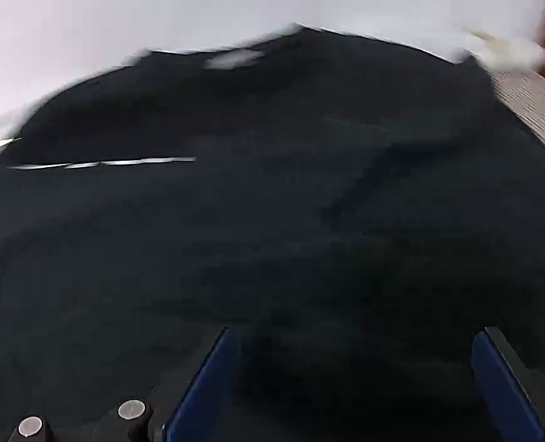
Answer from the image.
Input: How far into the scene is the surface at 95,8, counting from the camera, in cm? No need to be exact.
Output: About 29 cm
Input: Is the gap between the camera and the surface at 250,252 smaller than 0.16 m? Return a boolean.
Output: False
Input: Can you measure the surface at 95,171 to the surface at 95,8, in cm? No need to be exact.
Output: About 17 cm
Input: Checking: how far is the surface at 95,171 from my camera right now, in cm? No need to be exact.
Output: About 26 cm
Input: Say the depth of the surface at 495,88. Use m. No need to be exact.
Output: About 0.29 m
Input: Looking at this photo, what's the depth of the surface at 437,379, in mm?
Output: About 155 mm
